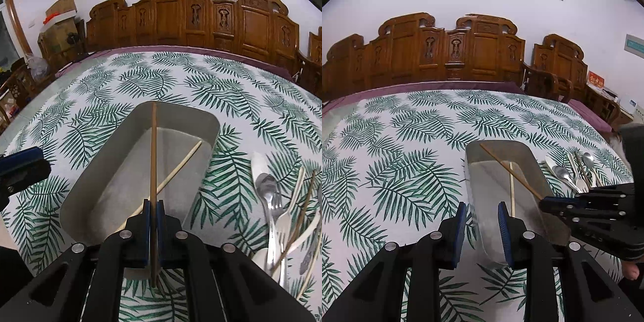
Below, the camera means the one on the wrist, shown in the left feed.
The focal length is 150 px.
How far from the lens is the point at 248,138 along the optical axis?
22.8 cm

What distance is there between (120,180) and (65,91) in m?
0.503

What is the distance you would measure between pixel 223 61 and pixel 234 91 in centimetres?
24.8

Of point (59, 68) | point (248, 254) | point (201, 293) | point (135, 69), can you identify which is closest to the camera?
point (201, 293)

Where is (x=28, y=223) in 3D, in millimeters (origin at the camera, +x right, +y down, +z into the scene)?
(-235, 110, 176)

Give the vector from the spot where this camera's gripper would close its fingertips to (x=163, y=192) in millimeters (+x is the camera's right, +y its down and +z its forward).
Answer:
(9, -2, 63)

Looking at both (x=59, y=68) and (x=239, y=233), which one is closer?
(x=239, y=233)

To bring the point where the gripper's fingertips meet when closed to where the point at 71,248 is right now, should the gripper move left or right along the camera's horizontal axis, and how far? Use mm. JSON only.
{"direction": "left", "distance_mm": 40}

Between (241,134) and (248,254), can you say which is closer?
(248,254)

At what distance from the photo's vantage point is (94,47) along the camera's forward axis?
1299 mm

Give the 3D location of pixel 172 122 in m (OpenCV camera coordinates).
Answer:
(0.019, -0.061, 0.235)

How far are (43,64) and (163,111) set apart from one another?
1.914m

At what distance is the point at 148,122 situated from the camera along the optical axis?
0.246m

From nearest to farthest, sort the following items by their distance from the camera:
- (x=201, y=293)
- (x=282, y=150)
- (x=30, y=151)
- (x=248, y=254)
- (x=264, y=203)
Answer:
(x=201, y=293), (x=30, y=151), (x=248, y=254), (x=264, y=203), (x=282, y=150)

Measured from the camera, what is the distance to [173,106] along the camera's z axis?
21.2 centimetres

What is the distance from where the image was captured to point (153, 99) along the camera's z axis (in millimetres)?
317

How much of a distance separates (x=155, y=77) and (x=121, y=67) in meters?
0.199

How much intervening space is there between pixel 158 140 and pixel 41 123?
0.384 meters

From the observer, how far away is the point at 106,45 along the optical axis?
4.071ft

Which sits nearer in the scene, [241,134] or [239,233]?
[239,233]

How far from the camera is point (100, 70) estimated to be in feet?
1.672

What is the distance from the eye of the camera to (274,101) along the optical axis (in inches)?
11.27

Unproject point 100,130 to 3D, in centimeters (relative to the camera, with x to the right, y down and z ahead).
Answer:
(-11.7, -5.9, 27.8)

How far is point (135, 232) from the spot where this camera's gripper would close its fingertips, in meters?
0.047

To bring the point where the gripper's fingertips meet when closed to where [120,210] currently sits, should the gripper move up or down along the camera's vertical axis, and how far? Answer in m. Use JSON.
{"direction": "down", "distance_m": 0.021}

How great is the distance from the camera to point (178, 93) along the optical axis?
0.321m

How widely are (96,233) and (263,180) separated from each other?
0.234 metres
